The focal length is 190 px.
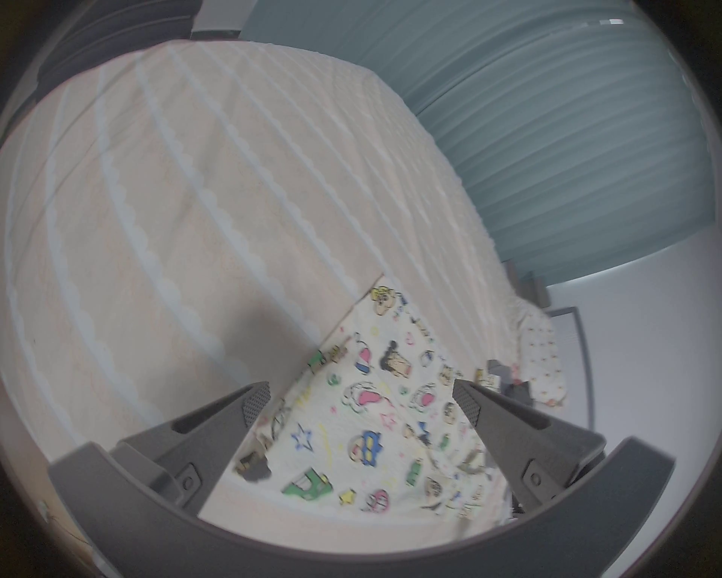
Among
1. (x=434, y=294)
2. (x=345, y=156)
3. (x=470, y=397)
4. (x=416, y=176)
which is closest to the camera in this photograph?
(x=470, y=397)

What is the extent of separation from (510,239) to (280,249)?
166.3 cm

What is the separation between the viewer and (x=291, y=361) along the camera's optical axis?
176mm

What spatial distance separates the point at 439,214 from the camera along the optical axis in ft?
1.675

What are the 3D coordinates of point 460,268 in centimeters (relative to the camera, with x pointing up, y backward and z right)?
(5.8, -51.0, 28.3)

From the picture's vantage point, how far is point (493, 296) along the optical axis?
27.90 inches

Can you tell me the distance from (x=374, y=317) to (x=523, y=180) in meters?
1.429

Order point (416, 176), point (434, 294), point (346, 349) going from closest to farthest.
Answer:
1. point (346, 349)
2. point (434, 294)
3. point (416, 176)

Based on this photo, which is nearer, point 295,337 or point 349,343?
point 295,337

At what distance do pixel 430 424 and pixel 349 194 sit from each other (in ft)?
1.293

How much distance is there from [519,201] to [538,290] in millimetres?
713

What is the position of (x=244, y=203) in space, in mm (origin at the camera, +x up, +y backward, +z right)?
(91, -178, -122)

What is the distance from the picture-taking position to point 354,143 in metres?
0.335

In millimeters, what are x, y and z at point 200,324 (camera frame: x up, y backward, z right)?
(-29, -133, -131)

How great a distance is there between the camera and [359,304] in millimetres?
243

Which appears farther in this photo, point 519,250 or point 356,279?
point 519,250

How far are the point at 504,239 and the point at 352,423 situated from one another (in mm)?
1648

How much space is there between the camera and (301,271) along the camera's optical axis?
0.674ft

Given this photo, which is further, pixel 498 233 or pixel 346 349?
pixel 498 233

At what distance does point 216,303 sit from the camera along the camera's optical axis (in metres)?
0.145

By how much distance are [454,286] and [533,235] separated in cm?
131.4

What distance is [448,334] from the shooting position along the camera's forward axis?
0.377 m

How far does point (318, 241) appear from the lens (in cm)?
22.9
